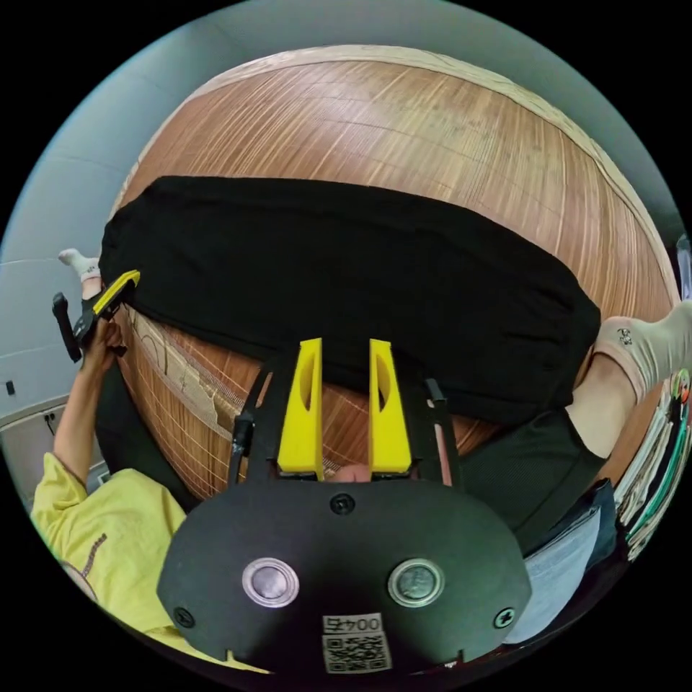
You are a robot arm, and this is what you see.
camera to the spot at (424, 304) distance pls Approximately 6.8 inches
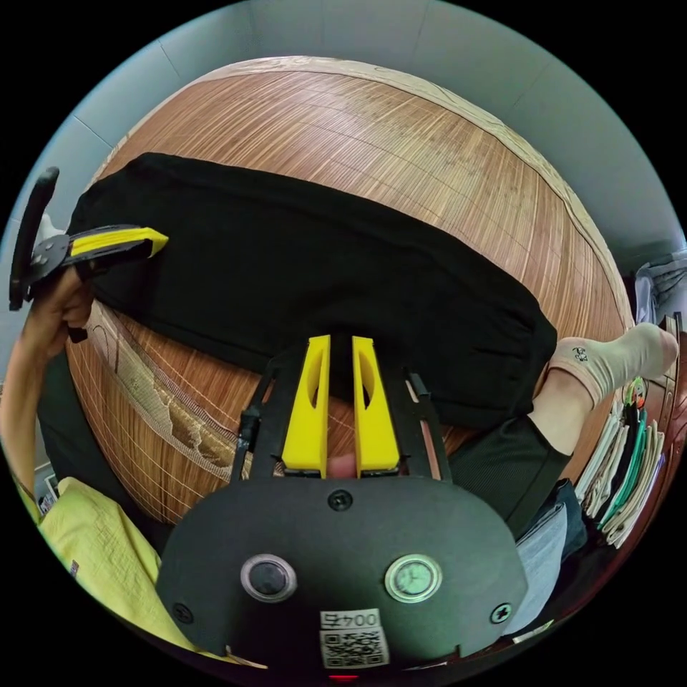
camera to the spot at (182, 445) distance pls Approximately 7.1 inches
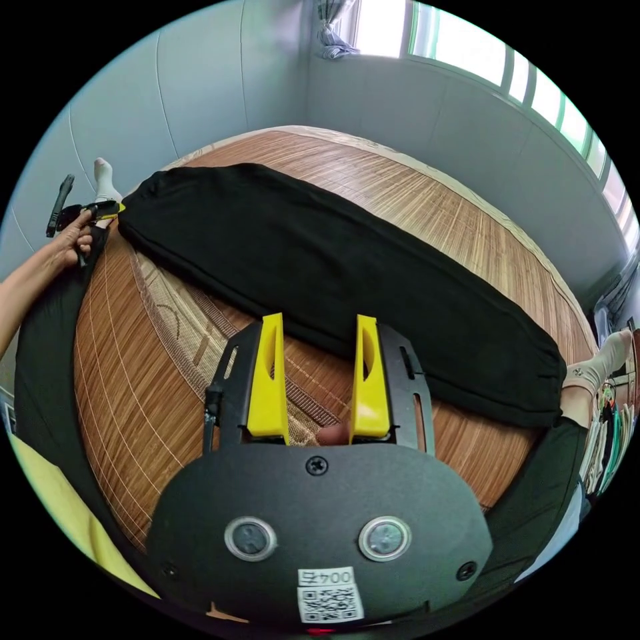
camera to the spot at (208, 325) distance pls Approximately 7.0 inches
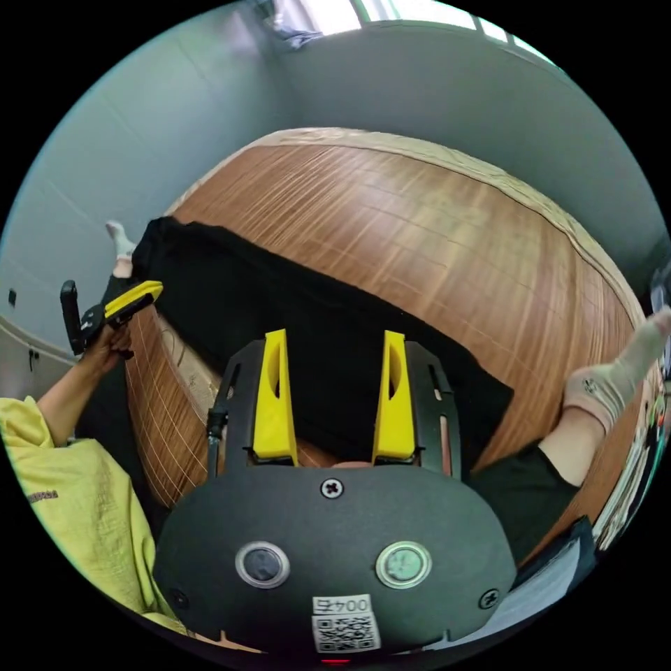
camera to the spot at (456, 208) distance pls Approximately 11.0 inches
